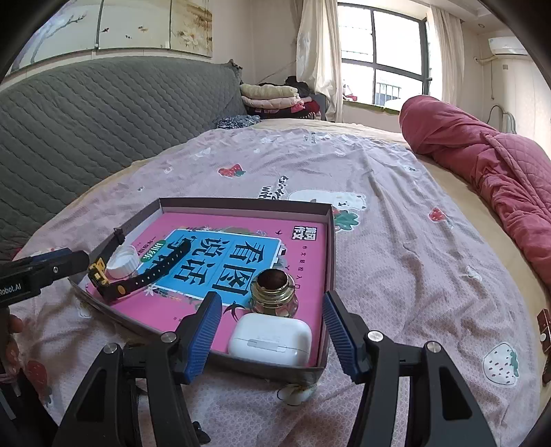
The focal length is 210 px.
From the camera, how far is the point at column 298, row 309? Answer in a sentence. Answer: From where the picture was taken, the point at column 298, row 309 is about 181 mm away.
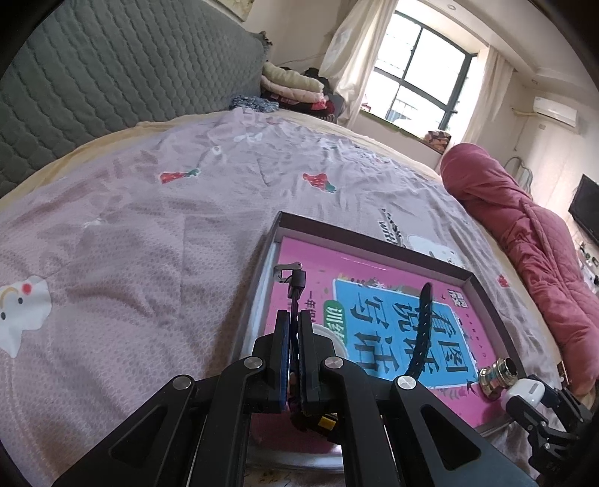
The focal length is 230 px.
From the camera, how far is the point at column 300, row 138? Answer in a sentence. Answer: From where the picture was taken, the point at column 300, row 138 is about 637 mm away.
